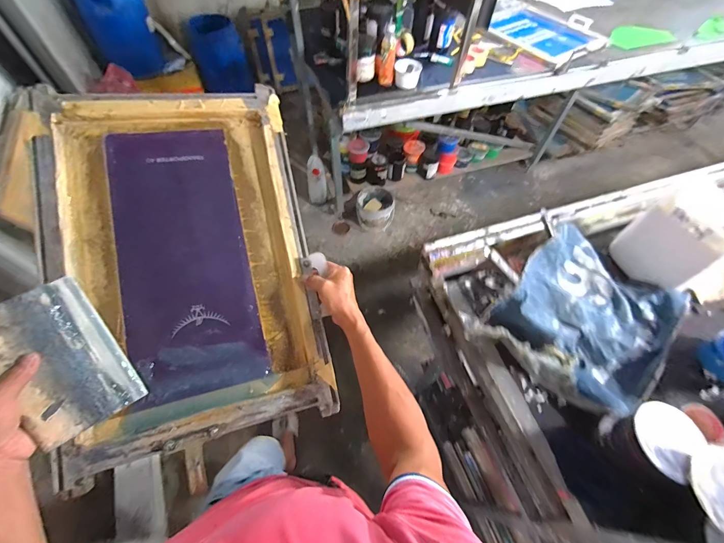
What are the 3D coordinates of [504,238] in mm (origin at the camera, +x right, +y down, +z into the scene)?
(400, -92, 881)

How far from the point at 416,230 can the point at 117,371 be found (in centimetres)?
165.7

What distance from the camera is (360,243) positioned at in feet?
6.054

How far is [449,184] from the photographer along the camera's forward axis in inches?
80.55

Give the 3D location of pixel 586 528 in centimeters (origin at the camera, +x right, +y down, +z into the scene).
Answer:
(38.8, 44.4, 54.4)

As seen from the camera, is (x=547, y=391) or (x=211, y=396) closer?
(x=211, y=396)

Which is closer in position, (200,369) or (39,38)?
(200,369)

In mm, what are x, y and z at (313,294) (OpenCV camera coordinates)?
(-90, 42, 585)

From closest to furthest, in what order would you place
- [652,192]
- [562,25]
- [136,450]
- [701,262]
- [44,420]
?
[44,420], [136,450], [701,262], [652,192], [562,25]

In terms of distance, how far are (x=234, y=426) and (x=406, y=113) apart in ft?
3.947

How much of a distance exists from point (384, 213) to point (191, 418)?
4.850 ft

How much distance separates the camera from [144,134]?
585mm

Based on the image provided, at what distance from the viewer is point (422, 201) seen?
203.2 centimetres

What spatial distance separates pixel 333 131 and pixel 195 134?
90.5cm

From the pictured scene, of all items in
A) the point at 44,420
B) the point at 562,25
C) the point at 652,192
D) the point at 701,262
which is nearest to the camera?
the point at 44,420

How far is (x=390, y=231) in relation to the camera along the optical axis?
6.150 feet

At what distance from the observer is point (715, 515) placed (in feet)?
1.452

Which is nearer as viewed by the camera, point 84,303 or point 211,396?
point 84,303

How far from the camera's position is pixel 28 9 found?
1615mm

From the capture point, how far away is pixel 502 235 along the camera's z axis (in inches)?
34.87

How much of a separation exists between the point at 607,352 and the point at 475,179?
1.647 m

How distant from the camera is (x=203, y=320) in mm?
547

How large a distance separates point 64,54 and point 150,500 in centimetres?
247.1
